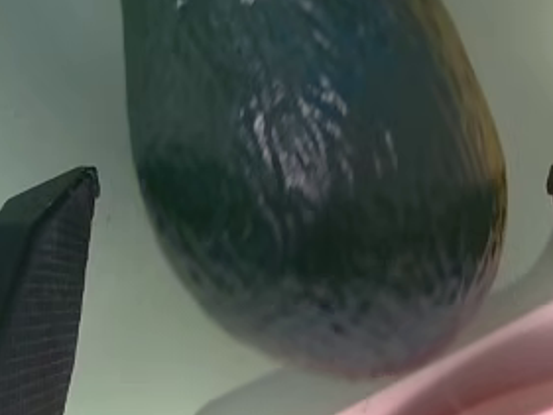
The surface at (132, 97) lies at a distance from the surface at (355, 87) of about 3.8 cm.
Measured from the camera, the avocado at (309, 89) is 10.7 cm away.
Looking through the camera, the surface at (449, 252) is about 11.6 cm away.
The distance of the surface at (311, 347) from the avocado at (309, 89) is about 4.1 cm.
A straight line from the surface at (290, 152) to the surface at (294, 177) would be 0.4 cm long.
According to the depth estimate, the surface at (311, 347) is 12.3 cm from the camera.
